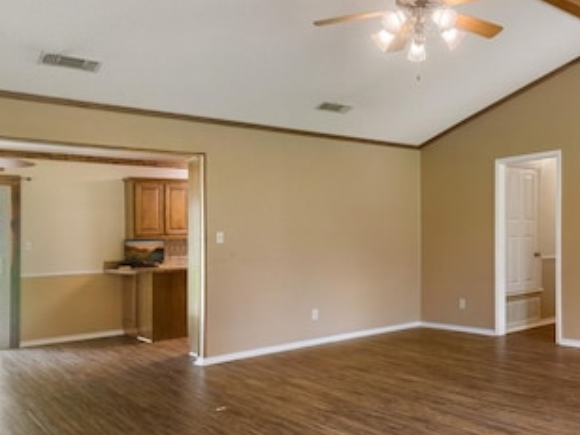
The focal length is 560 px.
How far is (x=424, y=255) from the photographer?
7681 millimetres

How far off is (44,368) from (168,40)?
3734mm

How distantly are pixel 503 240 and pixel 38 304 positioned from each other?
19.6 feet

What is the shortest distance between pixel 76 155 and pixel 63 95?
267cm

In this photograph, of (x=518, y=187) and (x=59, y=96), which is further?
(x=518, y=187)

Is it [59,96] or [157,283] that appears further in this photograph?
[157,283]

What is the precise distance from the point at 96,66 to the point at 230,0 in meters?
1.36

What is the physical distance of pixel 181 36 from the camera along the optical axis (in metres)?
4.56

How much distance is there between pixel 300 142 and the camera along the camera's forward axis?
22.0ft

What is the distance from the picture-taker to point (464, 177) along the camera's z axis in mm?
7139

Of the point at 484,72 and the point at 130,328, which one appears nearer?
the point at 484,72

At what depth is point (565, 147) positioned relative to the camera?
5.95 metres

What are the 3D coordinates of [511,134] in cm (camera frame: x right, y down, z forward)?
(273, -103, 655)

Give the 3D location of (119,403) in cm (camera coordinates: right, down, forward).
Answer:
(-133, 151, 473)

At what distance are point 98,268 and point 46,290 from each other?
0.68 m

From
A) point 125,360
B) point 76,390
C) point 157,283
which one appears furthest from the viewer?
point 157,283

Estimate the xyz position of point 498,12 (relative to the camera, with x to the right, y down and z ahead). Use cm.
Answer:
(178, -175, 461)

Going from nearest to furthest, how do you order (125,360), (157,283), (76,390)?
(76,390) → (125,360) → (157,283)

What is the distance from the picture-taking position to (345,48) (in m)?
4.94

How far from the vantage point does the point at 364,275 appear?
7.18 metres

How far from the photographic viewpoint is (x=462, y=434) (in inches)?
138

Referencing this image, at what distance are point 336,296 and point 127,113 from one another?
10.2 feet

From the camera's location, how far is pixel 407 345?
638cm
